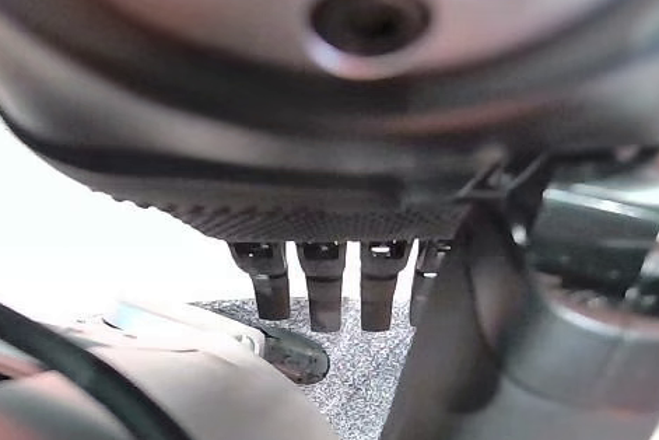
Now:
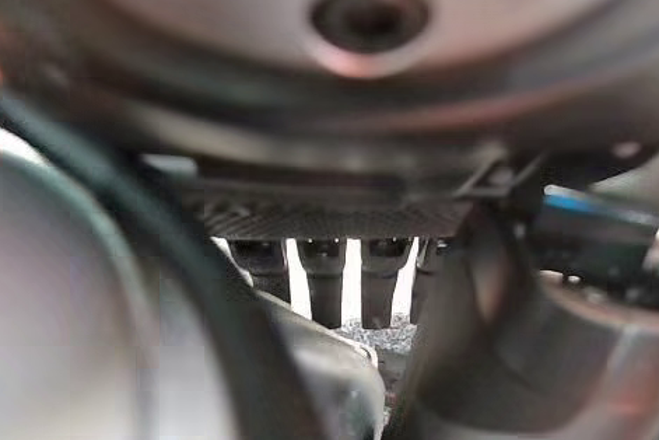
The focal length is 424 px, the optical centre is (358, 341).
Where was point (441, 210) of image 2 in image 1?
on the gripper
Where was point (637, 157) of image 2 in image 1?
on the gripper
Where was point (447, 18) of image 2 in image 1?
on the gripper
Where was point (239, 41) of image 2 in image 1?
on the gripper
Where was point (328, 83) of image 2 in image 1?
on the gripper
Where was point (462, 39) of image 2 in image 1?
on the gripper
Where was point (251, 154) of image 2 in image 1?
on the gripper
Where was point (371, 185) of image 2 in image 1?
on the gripper
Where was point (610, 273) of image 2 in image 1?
on the gripper
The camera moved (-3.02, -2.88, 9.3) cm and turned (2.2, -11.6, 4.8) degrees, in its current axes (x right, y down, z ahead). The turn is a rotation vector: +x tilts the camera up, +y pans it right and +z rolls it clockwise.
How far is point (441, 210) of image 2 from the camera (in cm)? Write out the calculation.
In image 1: it moves with the camera, so can't triangulate
Estimated depth ≈ 7.3 cm
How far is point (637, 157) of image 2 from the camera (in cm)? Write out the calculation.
In image 1: it moves with the camera, so can't triangulate
Estimated depth ≈ 5.6 cm
